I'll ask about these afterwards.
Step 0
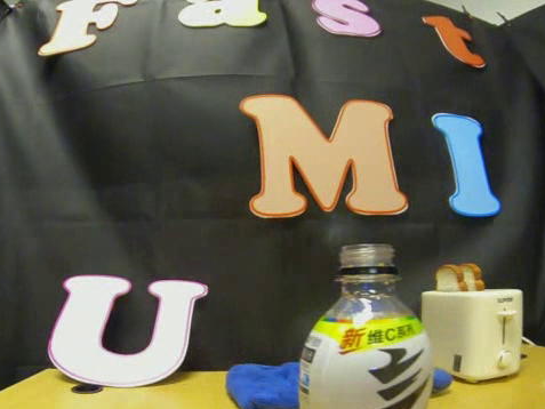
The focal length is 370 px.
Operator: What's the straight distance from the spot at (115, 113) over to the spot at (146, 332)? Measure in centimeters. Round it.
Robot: 62
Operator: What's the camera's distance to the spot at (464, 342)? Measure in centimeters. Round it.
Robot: 50
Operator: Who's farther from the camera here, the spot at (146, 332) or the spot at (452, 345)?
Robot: spot at (146, 332)
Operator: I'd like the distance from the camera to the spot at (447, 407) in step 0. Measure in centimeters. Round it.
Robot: 37
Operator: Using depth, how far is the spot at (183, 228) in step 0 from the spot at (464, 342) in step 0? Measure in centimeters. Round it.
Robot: 63
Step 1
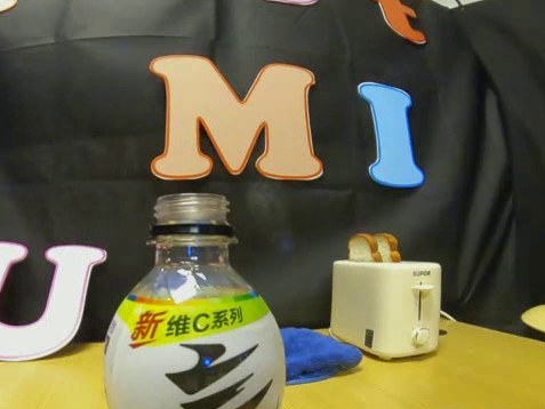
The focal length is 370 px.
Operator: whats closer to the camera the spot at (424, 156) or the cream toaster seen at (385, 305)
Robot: cream toaster seen at (385, 305)
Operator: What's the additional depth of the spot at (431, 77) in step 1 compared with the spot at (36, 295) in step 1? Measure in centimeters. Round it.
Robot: 39
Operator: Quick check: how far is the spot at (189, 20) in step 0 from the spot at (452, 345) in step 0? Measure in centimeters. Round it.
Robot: 117
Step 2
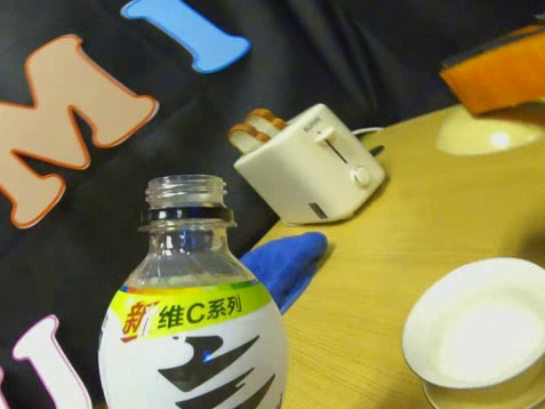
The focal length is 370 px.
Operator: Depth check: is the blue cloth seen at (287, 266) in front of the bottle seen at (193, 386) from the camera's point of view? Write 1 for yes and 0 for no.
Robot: 0
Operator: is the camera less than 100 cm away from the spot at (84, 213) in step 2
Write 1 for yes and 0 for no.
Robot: 1
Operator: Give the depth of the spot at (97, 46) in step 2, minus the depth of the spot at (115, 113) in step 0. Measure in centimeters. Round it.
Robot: -18
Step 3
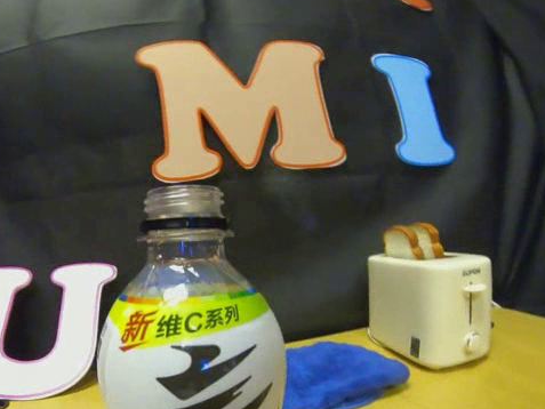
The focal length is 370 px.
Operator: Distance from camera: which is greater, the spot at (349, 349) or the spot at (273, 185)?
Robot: spot at (273, 185)
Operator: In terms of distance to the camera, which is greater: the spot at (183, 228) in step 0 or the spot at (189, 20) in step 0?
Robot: spot at (189, 20) in step 0
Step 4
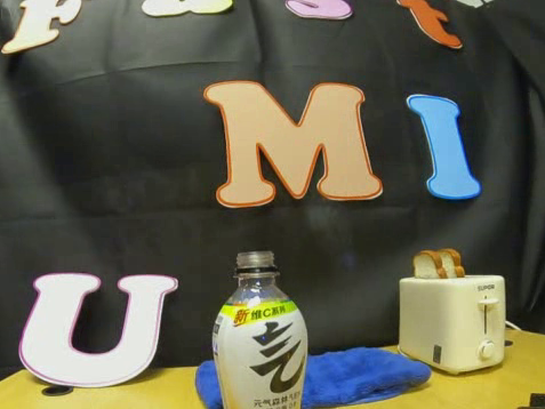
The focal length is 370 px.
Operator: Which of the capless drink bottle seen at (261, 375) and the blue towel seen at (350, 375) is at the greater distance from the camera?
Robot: blue towel
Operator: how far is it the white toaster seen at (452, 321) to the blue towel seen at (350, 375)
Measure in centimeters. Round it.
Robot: 18
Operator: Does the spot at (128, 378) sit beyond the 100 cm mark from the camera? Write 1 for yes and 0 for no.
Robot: 0
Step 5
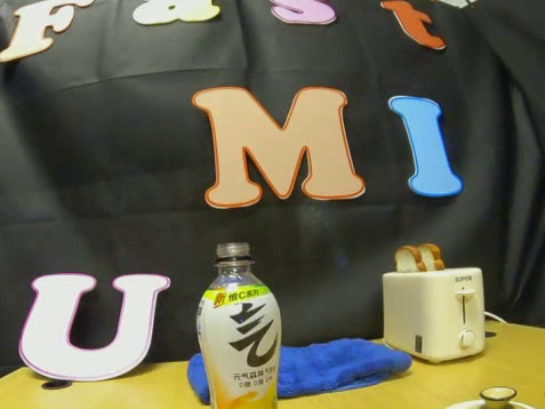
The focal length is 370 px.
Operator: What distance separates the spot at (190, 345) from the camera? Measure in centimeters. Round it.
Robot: 74
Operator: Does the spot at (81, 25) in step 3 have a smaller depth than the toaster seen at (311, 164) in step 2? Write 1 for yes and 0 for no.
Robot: 0
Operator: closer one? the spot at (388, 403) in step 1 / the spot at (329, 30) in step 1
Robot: spot at (388, 403) in step 1
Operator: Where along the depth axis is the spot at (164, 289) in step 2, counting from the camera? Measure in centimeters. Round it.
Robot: 9
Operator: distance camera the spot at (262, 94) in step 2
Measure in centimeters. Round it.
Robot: 81
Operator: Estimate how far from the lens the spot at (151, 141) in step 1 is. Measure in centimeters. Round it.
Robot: 77
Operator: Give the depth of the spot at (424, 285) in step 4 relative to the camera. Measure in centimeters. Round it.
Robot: 58
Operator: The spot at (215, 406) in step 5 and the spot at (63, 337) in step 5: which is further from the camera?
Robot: spot at (63, 337) in step 5
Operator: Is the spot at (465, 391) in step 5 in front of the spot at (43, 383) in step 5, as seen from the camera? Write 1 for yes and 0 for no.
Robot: 1
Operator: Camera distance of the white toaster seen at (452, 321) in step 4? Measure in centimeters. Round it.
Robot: 48
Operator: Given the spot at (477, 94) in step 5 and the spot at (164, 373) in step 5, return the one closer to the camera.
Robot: spot at (164, 373) in step 5
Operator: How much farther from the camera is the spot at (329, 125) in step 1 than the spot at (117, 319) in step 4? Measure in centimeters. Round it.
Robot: 17
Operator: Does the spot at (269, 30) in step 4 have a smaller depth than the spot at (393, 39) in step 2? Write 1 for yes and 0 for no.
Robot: 0
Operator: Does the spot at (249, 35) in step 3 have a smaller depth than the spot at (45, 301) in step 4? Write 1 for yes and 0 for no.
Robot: 0
